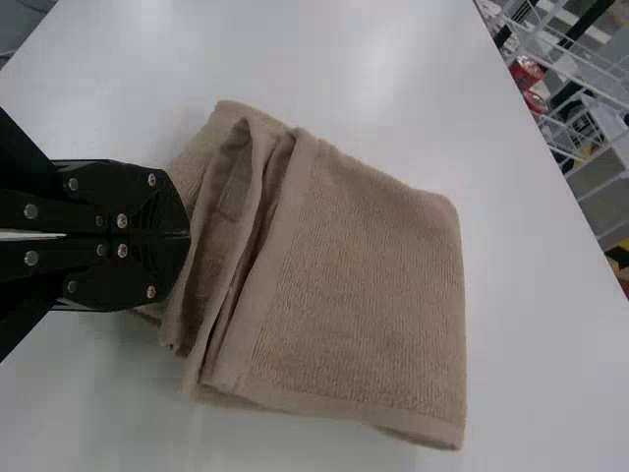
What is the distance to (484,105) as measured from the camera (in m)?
0.55

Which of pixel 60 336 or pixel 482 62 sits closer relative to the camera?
pixel 60 336

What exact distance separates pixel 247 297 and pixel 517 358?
23.1cm

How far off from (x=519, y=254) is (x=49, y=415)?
391 mm

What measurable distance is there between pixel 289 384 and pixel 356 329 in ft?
0.15

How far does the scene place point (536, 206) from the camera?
17.59 inches

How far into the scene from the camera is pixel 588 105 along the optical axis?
185.0 cm

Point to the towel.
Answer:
(365, 295)

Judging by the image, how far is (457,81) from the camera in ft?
1.84

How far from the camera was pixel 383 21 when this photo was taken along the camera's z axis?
22.75 inches

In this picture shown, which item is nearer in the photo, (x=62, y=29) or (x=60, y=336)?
(x=60, y=336)

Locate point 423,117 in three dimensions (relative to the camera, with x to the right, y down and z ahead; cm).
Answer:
(12.5, -14.0, 46.3)

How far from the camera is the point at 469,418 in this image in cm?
26.0

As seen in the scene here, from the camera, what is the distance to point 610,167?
6.444 ft

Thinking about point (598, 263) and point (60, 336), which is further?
point (598, 263)

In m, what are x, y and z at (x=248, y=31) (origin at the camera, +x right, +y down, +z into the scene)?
(-0.077, -0.220, 0.419)

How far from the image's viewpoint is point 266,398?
0.19 metres

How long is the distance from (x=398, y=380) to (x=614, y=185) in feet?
7.70
